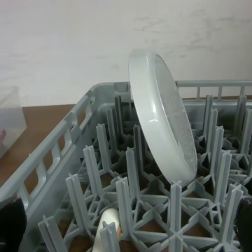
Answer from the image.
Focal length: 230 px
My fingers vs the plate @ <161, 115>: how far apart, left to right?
Around 2.8 centimetres right.
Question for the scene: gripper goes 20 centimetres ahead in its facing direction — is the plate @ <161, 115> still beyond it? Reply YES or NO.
NO.
